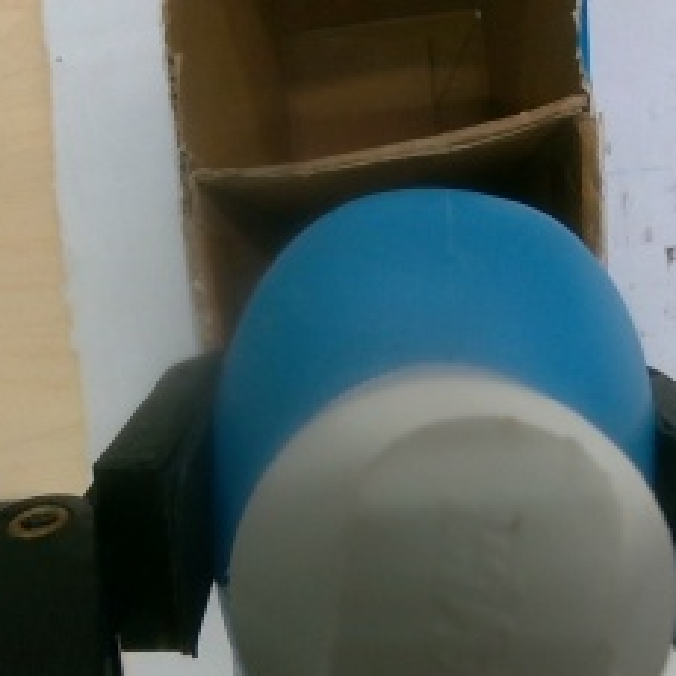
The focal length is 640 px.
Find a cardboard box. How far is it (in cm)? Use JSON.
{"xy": [346, 98], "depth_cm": 29.9}
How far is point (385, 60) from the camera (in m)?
0.295
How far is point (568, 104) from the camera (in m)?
0.141
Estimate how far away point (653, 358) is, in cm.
30.3
